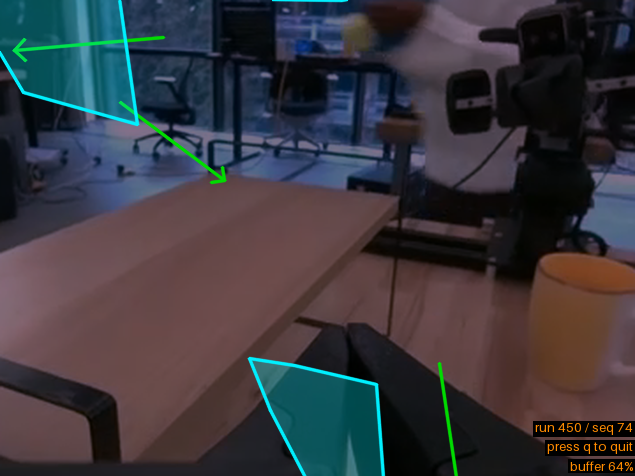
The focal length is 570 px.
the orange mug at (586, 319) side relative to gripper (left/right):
Right
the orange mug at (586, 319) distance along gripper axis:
32.1 centimetres
